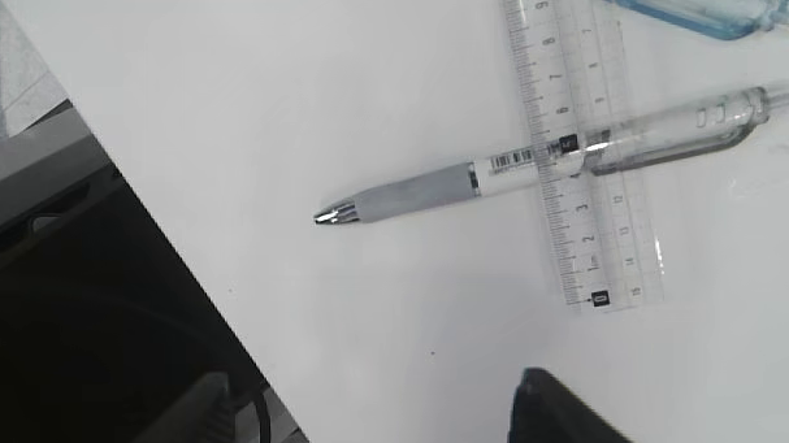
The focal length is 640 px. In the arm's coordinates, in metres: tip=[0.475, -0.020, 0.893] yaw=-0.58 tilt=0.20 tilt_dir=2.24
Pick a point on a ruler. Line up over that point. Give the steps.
Ruler: pixel (564, 34)
Going straight down, the gripper lands at: (421, 225)
Gap right in the image ≈ 0.040 m
Gap up in the image ≈ 0.061 m
Image right, in the arm's axes = (cos(yaw), sin(yaw)) = (cos(-0.58), sin(-0.58)) = (0.836, -0.548)
Image up, in the arm's axes = (-sin(yaw), cos(yaw)) = (0.548, 0.836)
Move = gap right × image right + gap up × image up = 0.040 × (0.836, -0.548) + 0.061 × (0.548, 0.836) = (0.067, 0.029) m
Target = tip + move = (0.475, -0.020) + (0.067, 0.029) = (0.542, 0.009) m
Length of the move = √(0.067² + 0.029²) = 0.073 m
Lined up before the move (within 0.02 m)? 0.073 ≥ 0.02, so no
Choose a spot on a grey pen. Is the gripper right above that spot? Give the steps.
Grey pen: pixel (709, 125)
Going straight down, the gripper lands at: (421, 225)
Gap right in the image ≈ 0.082 m
Gap up in the image ≈ 0.037 m
Image right, in the arm's axes = (cos(yaw), sin(yaw)) = (cos(-0.58), sin(-0.58)) = (0.836, -0.548)
Image up, in the arm's axes = (-sin(yaw), cos(yaw)) = (0.548, 0.836)
Move = gap right × image right + gap up × image up = 0.082 × (0.836, -0.548) + 0.037 × (0.548, 0.836) = (0.089, -0.014) m
Target = tip + move = (0.475, -0.020) + (0.089, -0.014) = (0.564, -0.034) m
Length of the move = √(0.089² + (-0.014)²) = 0.090 m
Lined up (within 0.02 m)? 0.090 ≥ 0.02, so no
